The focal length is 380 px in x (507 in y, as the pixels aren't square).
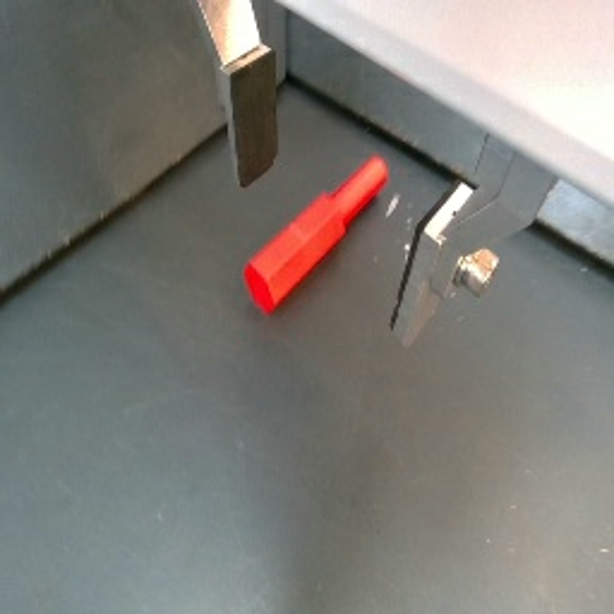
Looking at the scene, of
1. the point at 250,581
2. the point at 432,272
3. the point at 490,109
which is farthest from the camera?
the point at 250,581

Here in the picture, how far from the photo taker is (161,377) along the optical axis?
0.171 meters

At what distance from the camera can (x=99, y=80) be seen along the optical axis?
0.208 metres

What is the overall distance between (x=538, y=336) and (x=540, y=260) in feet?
0.146

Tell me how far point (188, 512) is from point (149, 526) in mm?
14

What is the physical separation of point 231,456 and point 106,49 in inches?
7.25

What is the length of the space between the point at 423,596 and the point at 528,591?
3.9 cm

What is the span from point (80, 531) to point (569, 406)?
21.0 centimetres

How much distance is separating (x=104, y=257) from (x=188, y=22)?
0.127 m

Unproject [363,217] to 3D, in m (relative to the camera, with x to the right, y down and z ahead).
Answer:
(0.038, -0.042, 0.226)

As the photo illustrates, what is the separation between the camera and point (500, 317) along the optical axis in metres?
0.193

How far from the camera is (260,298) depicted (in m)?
0.186

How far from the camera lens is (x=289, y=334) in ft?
0.604

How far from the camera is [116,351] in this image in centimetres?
17.7

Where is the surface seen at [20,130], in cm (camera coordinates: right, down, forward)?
(-14.0, -6.7, 18.6)

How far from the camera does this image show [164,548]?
138 mm

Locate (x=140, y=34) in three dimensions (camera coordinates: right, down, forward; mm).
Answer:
(-95, -122, 221)

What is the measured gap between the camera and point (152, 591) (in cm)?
13.1

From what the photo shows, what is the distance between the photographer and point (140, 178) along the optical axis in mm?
222

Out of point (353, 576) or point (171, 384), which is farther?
point (171, 384)

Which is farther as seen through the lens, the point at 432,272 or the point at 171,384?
the point at 171,384

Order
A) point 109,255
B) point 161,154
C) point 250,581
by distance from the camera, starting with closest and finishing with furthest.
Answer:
point 250,581
point 109,255
point 161,154

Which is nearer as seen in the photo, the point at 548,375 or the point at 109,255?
the point at 548,375
